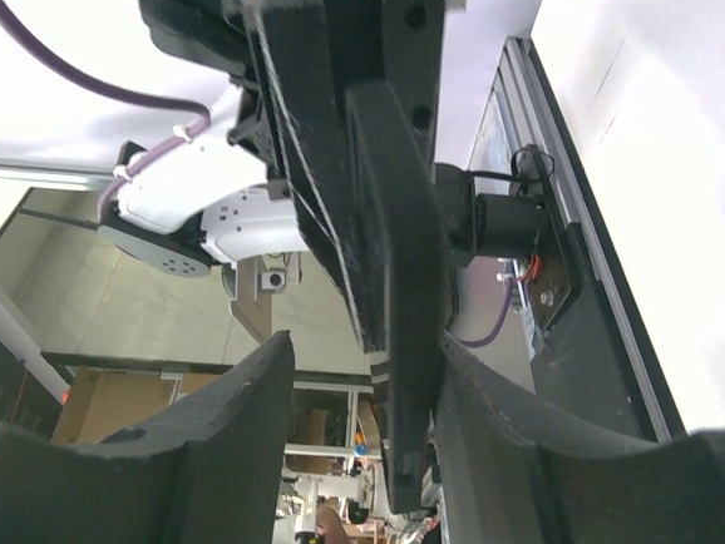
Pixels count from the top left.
Input: Pixel <269, 21> is less than 4 inches from camera, true?
a: No
b: Yes
Output: a: No
Input: Pick the farther one: pixel <612, 357> or pixel <677, 345>.
a: pixel <612, 357>
b: pixel <677, 345>
Output: a: pixel <612, 357>
Input: Pixel <472, 483> is how far from pixel <225, 316>?
a: 73.5 inches
b: 119.2 inches
Output: b: 119.2 inches
Input: Of pixel <193, 307> and pixel <301, 93>, which one is farther from the camera?
a: pixel <193, 307>
b: pixel <301, 93>
Output: a: pixel <193, 307>
Input: From the camera, how far is pixel <472, 483>?
a: 5.9 inches
b: 3.3 inches
Output: b: 3.3 inches
